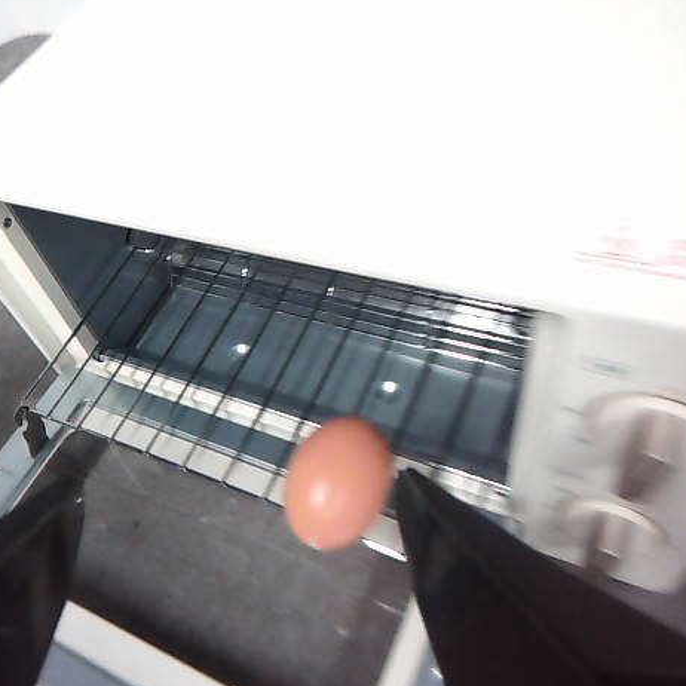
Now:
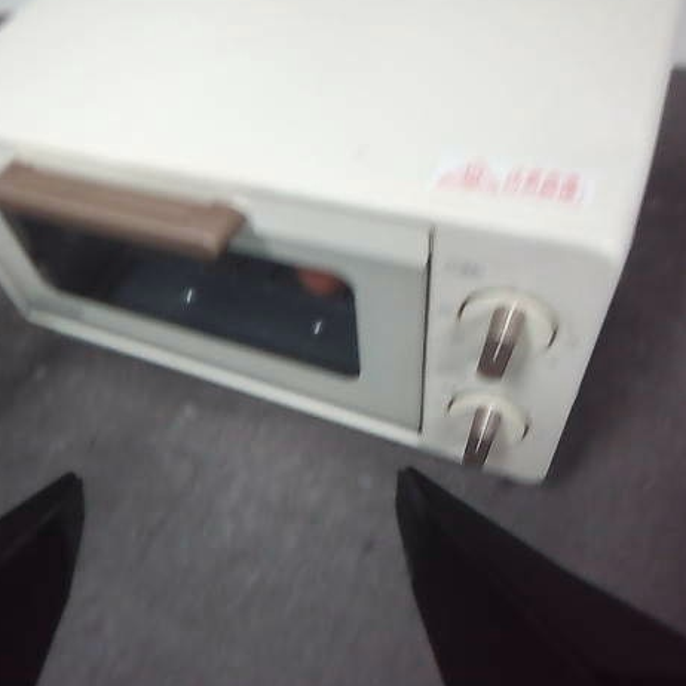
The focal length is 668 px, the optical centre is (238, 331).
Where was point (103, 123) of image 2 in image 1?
[140, 183]
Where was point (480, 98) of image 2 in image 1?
[605, 142]
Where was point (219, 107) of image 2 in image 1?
[275, 160]
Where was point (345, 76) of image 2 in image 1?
[427, 117]
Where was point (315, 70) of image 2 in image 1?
[390, 110]
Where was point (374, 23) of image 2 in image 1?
[458, 49]
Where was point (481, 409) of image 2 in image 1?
[607, 518]
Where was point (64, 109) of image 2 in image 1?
[96, 165]
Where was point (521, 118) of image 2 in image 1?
[665, 168]
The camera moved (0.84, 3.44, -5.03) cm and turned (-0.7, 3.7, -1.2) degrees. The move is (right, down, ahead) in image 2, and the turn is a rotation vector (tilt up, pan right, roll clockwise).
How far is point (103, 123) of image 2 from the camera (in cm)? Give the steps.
In image 1: (140, 183)
Lens distortion: small
With the camera's turn undone = (140, 183) rotated by (0.7, -3.7, 1.2) degrees = (98, 170)
Parallax in y = 170 - 123 = 47 px
Pixels from centre = 170 - 331 = -161 px
Depth = (focal length * move down - pixels from centre * move ahead) / parallax = (668 * 3.44 - (-161) * (-5.03)) / 47 = (2297.92 - 809.83) / 47 = 1488.09 / 47 = 31.7 cm
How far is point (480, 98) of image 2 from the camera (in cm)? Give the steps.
In image 1: (605, 142)
Lens distortion: small
With the camera's turn undone = (605, 142) rotated by (0.7, -3.7, 1.2) degrees = (556, 147)
Parallax in x = 556 - 480 = 76 px
Pixels from centre = 556 - 238 = 318 px
Depth = (focal length * move right - pixels from centre * move ahead) / parallax = (668 * 0.84 - 318 * (-5.03)) / 76 = (561.12 - (-1599.54)) / 76 = 2160.66 / 76 = 28.4 cm
